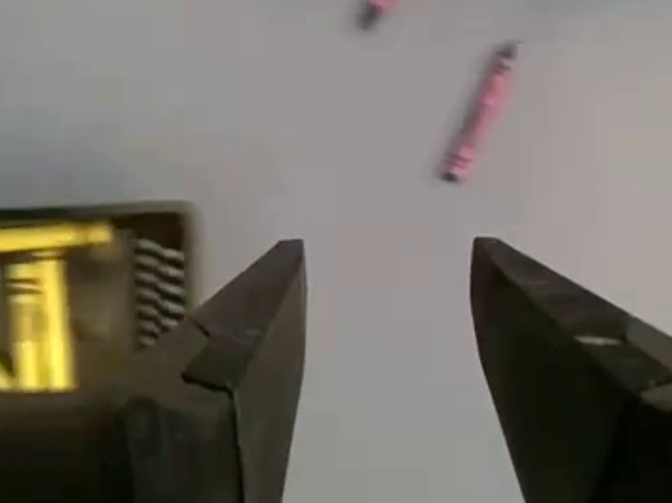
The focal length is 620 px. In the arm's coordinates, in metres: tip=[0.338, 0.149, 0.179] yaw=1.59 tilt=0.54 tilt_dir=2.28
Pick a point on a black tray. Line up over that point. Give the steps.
Black tray: at (162, 264)
Going straight down, the gripper lands at: (187, 202)
Offset right in the picture ≈ -0.016 m
Offset up in the picture ≈ -0.022 m
Picture right, in the arm's axes = (cos(yaw), sin(yaw)) = (cos(1.59), sin(1.59)) = (-0.019, 1.000)
Picture up, in the arm's axes = (-sin(yaw), cos(yaw)) = (-1.000, -0.019)
Move = offset right * picture right + offset up * picture up = -0.016 * (-0.019, 1.000) + (-0.022) * (-1.000, -0.019) = (0.022, -0.016) m
Goal = tip + move = (0.338, 0.149) + (0.022, -0.016) = (0.360, 0.133) m
Distance to move = sqrt(0.022^2 + (-0.016)^2) = 0.027 m
Lined up already (within 0.02 m)? 0.027 >= 0.02, so no
